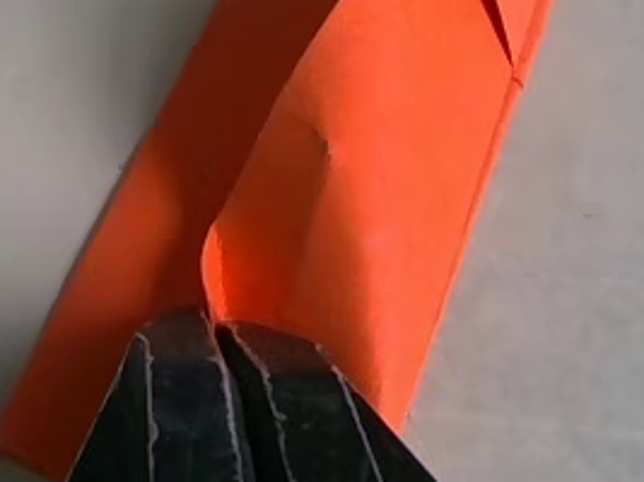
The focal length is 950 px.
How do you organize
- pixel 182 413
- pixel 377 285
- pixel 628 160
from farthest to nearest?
pixel 628 160 → pixel 377 285 → pixel 182 413

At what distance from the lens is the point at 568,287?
12.1 cm

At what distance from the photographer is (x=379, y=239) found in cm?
10.9

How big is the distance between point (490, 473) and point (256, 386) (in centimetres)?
3.8

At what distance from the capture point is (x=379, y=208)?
0.361ft

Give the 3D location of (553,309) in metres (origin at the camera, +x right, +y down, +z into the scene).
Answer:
(0.027, 0.008, 0.119)

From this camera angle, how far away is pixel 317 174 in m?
0.11

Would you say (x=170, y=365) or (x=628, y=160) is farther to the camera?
(x=628, y=160)

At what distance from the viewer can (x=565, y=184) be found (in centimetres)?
12.9

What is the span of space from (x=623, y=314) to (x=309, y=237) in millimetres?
41

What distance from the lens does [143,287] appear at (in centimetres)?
10.7

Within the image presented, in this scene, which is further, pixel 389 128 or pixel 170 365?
pixel 389 128

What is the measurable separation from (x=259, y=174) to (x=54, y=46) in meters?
0.03

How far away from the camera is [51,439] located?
9.6cm

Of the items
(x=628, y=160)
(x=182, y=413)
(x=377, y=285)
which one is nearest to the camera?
(x=182, y=413)

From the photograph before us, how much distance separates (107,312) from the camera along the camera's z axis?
0.343 ft

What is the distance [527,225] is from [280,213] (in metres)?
0.03

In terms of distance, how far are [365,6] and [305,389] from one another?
57 mm

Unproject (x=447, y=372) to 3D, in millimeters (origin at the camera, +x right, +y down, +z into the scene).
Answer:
(14, 15, 111)

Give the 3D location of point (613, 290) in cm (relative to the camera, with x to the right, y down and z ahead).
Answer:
(3.5, 0.6, 12.3)

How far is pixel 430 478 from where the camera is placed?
7.2 cm

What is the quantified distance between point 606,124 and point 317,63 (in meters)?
0.04
